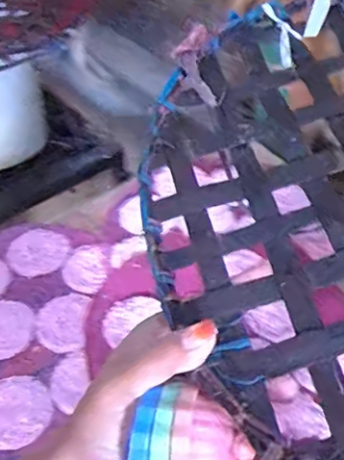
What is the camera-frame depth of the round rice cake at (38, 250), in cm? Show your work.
Edge pixels: (6, 253), (69, 253)
Physical size across the view: about 8.8 cm
Size in the image = 69 - 6 = 63 px
Focal length: about 560 px
Distance from the camera = focal length * physical size / size in the image = 560 * 8.8 / 63 = 78.2 cm
